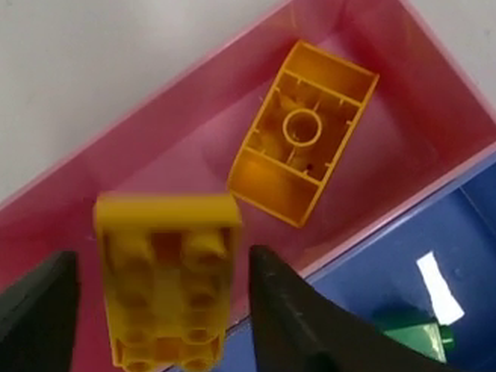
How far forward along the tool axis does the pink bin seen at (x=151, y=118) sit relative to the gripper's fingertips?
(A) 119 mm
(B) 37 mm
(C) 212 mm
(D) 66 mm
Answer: D
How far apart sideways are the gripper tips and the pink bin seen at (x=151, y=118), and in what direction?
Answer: left by 5 mm
